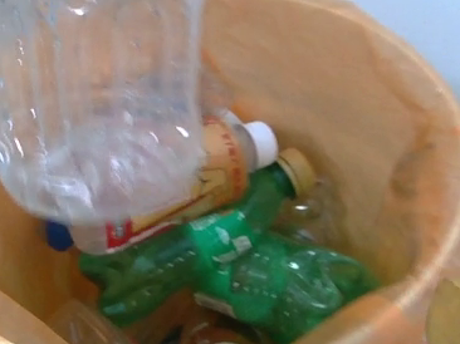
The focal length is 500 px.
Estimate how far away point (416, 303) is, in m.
0.164
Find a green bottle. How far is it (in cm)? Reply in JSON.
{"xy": [137, 276], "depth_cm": 28.8}
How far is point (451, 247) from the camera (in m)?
0.178
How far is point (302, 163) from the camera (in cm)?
32.7
